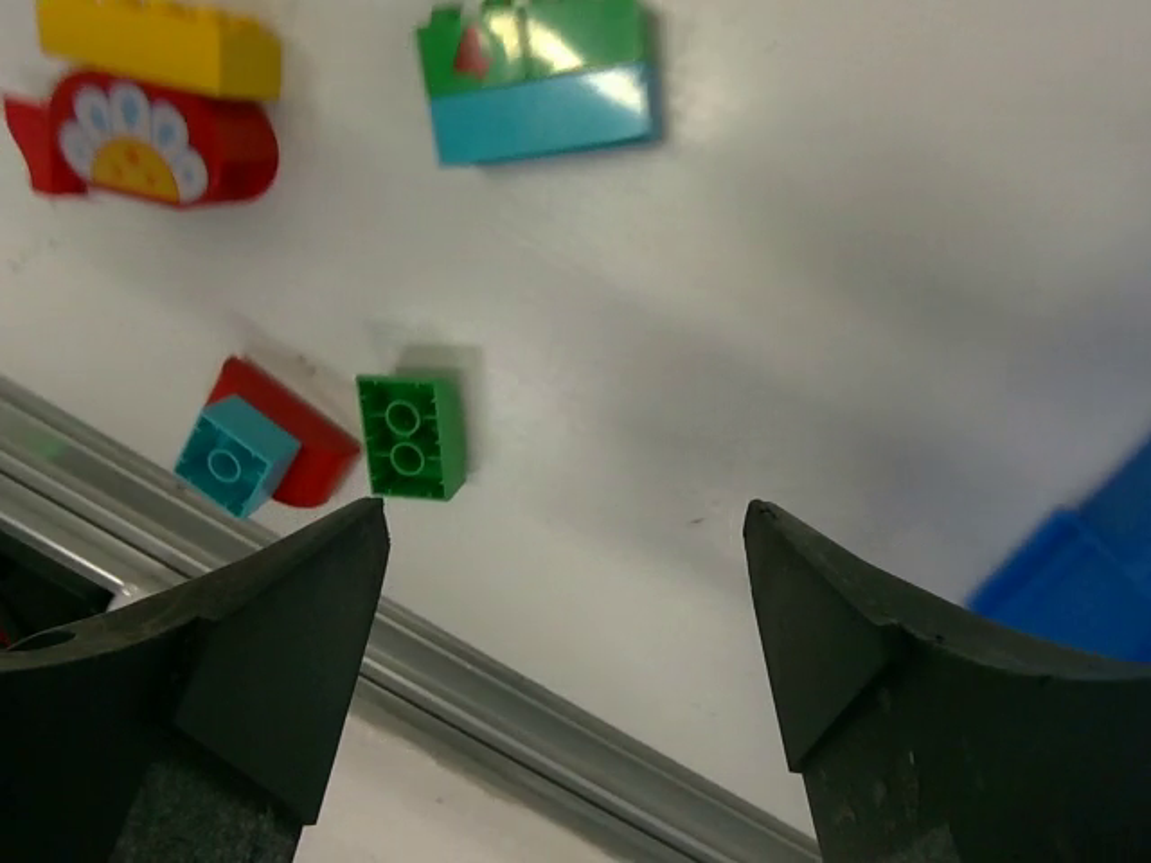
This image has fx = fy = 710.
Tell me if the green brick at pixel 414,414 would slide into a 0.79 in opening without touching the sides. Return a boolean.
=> false
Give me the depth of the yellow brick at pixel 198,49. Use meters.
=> 0.212 m
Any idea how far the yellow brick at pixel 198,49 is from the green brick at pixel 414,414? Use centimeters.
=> 13.2 cm
